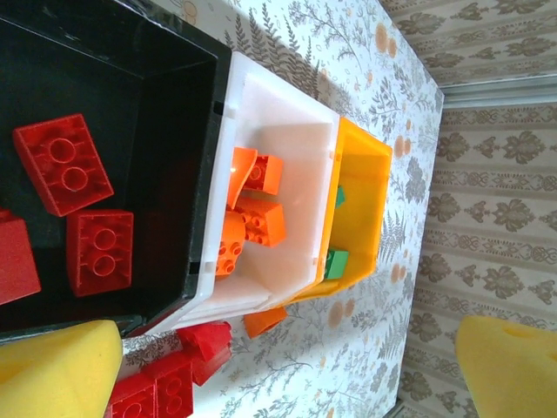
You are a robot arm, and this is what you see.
Operator: Comparing closeness to the camera, which of these claims is a mistake: the red lego at x=57, y=151 is nearer or the orange brick at x=264, y=217 is nearer?
[1] the red lego is nearer
[2] the orange brick is nearer
Robot: 2
Operator: Would the black bin at x=124, y=64 be cut away before the middle if you cropped the photo bit by bit from its left side?
[1] yes
[2] no
Robot: 1
Operator: If the red lego at x=57, y=151 were pushed straight away from the orange brick at x=264, y=217, which way would it move from the camera's view, left or right?
[1] left
[2] right
Robot: 1
Operator: For someone standing across from the camera and looking straight back at it, is the red lego at x=57, y=151 to the left or right of the orange brick at x=264, y=217?
[1] right
[2] left
Robot: 1
Operator: Should a rope on the black bin at x=124, y=64 be pulled leftwards to centre it in the frame?
[1] yes
[2] no
Robot: 2
